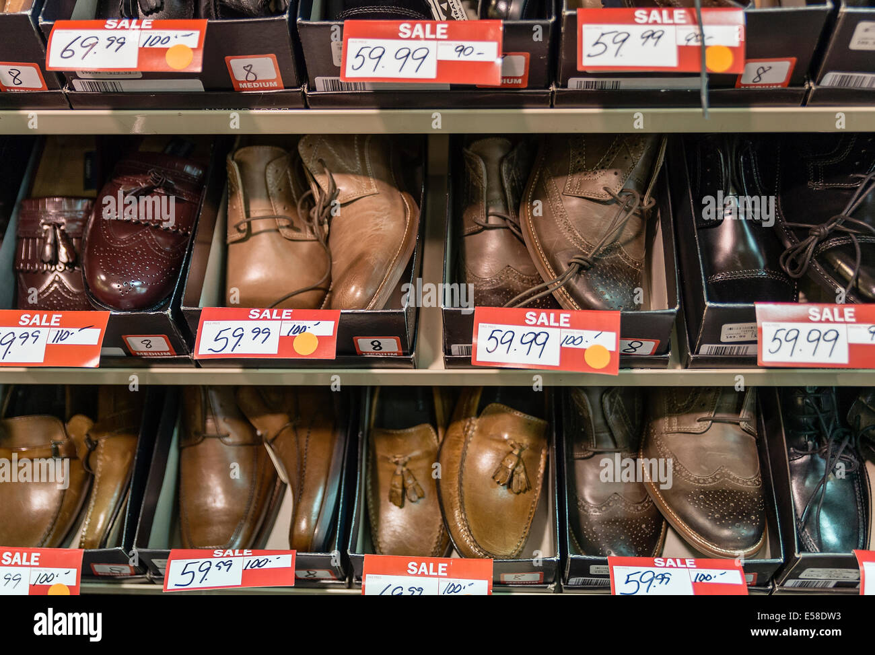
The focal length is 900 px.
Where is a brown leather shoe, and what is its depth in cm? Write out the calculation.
Pixel: (361, 216)
Edge pixels: (343, 134), (378, 307)
Size in pixels = √((378 − 343)² + (307 − 134)²) = 177 px
Actual size ≈ 16.7 cm
Depth = focal length × actual size / size in pixels = 900 × 16.7 / 177 = 84.9 cm
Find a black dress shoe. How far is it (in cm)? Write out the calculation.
Pixel: (736, 221)
Edge pixels: (713, 136), (755, 300)
Size in pixels = √((755 − 713)² + (300 − 136)²) = 169 px
Actual size ≈ 15.7 cm
Depth = focal length × actual size / size in pixels = 900 × 15.7 / 169 = 83.6 cm
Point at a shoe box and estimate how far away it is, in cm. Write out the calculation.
Pixel: (350, 320)
Edge pixels: (184, 287), (413, 304)
Size in pixels = √((413 − 184)² + (304 − 287)²) = 230 px
Actual size ≈ 20.6 cm
Depth = focal length × actual size / size in pixels = 900 × 20.6 / 230 = 80.6 cm
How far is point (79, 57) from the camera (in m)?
0.706
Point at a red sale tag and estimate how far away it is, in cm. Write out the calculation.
Pixel: (659, 40)
Edge pixels: (577, 38), (744, 40)
Size in pixels = √((744 − 577)² + (40 − 38)²) = 167 px
Actual size ≈ 12.6 cm
Depth = focal length × actual size / size in pixels = 900 × 12.6 / 167 = 67.9 cm
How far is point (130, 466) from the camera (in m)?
0.923
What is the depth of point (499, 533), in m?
0.864
